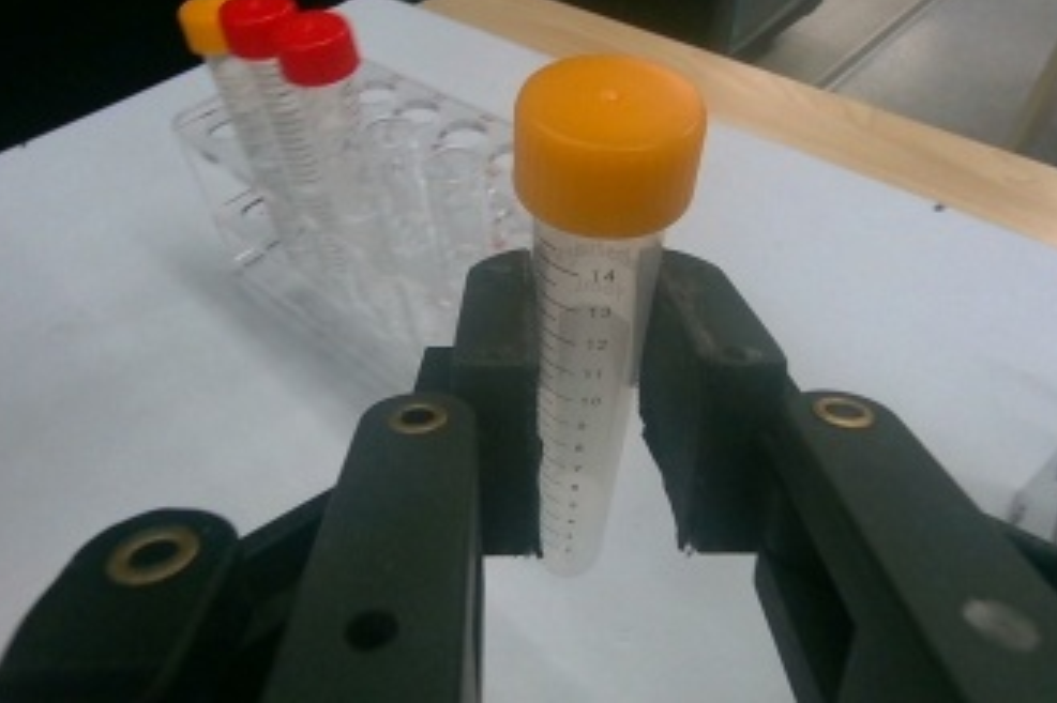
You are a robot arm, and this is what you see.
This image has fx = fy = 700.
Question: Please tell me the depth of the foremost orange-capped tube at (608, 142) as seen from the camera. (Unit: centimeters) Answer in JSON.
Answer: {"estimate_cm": 6}

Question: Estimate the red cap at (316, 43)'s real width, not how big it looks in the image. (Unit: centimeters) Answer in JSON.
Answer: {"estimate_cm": 2}

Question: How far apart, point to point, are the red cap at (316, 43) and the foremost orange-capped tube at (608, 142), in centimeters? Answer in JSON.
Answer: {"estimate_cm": 14}

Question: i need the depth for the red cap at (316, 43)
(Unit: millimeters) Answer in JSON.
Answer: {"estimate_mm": 174}

